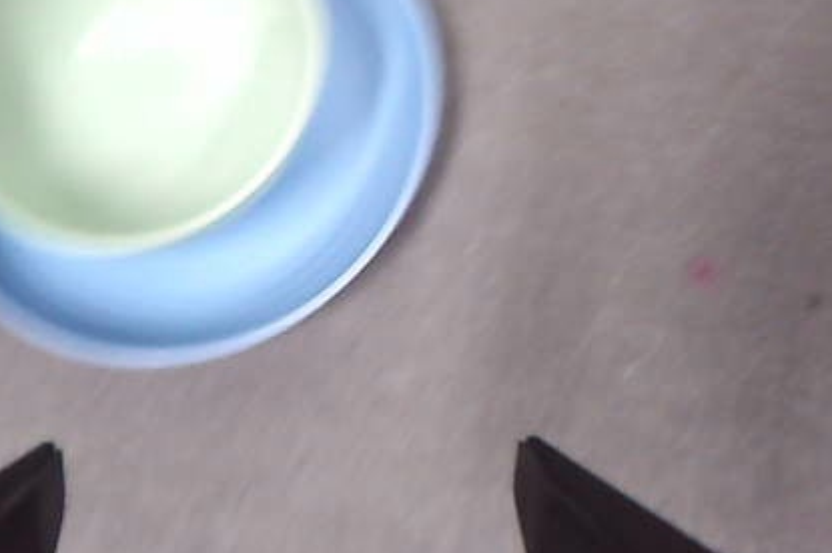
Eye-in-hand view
The gap from the gripper tips to the green bowl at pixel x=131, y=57 is around 11.5 inches.
Ignoring sideways offset, the blue plate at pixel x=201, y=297 is ahead of the fingertips along the approach axis by 8.5 inches.
The sideways correction needed to align the end effector with the blue plate is 1.3 inches left.
